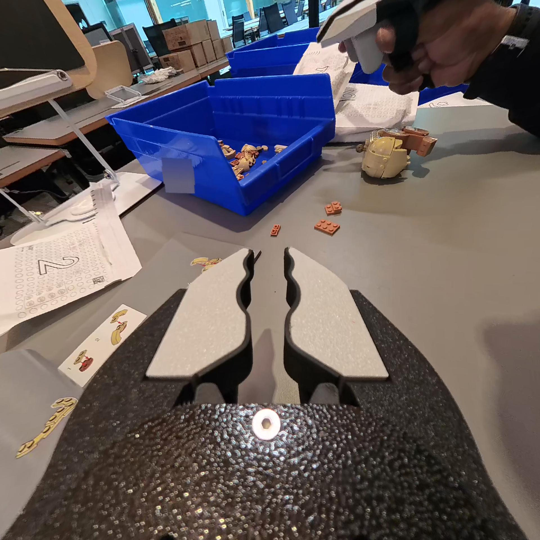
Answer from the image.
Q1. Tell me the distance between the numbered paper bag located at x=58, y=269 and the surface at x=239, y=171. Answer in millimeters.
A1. ~280 millimeters

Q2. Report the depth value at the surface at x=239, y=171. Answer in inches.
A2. ~14.6 inches

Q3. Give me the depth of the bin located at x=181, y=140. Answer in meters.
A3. ~0.256 meters

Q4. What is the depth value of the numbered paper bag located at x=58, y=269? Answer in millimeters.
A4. ~279 millimeters

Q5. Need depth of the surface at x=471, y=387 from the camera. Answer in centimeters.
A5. ~14.1 centimeters

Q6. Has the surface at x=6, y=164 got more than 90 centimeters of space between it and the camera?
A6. yes

